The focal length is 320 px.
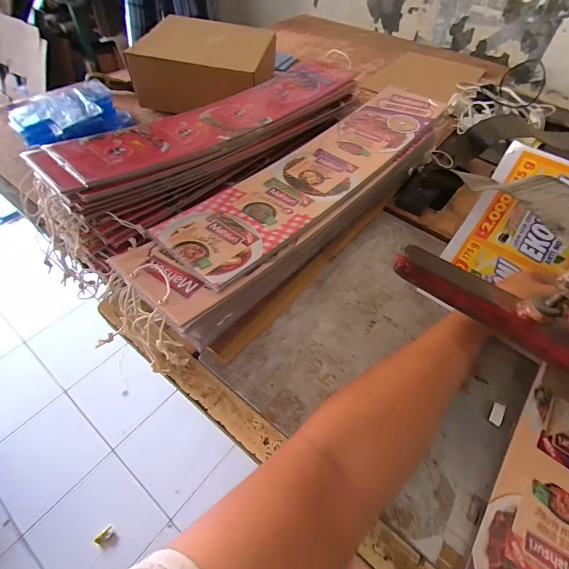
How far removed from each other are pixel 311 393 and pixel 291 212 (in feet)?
0.75

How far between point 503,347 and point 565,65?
1.35 m

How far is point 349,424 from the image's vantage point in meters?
0.27

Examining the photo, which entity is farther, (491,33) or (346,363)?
(491,33)

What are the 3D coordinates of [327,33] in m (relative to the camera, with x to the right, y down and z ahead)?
(0.154, -0.899, 1.155)

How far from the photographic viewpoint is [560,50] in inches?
45.27

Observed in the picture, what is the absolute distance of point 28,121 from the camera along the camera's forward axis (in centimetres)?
59.1

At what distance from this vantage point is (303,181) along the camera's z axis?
47.2cm

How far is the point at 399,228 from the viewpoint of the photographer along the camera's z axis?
54.3 centimetres

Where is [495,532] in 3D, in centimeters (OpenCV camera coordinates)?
(19.3, 22.8, 29.6)

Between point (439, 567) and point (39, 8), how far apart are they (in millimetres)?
2901

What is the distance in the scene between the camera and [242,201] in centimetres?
43.3

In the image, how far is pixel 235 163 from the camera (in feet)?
1.65

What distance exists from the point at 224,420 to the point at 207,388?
4.0 centimetres

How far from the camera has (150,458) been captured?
1155 millimetres

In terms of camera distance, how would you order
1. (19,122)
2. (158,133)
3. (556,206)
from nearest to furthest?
(556,206) → (158,133) → (19,122)

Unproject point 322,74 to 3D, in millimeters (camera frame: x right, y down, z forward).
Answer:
(74, -414, 636)

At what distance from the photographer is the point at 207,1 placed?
5.455 feet

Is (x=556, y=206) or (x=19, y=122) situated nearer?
(x=556, y=206)

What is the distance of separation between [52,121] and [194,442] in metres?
1.10

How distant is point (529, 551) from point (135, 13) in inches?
87.94

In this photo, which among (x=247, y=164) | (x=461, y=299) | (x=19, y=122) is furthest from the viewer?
(x=19, y=122)

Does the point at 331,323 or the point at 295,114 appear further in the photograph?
the point at 295,114
